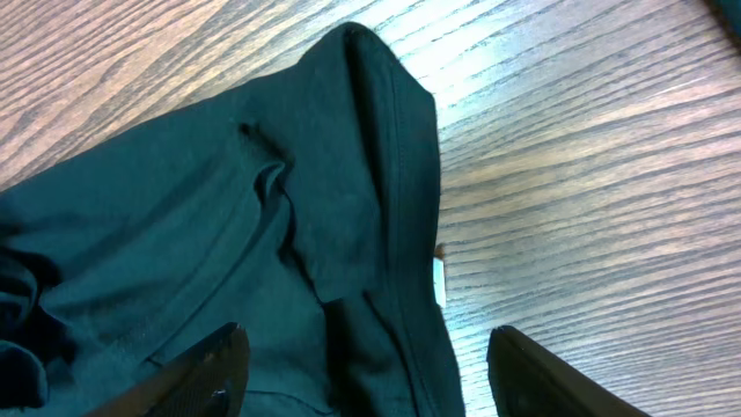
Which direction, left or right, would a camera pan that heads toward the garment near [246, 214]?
left
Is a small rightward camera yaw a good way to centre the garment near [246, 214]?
no
